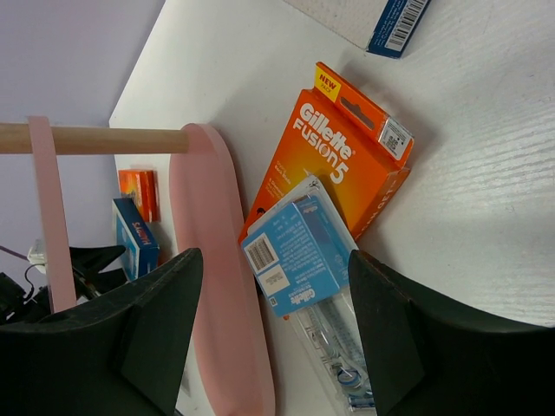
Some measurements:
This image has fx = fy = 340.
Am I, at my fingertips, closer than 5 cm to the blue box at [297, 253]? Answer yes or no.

no

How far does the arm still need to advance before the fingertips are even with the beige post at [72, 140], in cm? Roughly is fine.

Around 20 cm to go.

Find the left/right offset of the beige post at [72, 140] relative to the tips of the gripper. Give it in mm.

Close to 207 mm left.

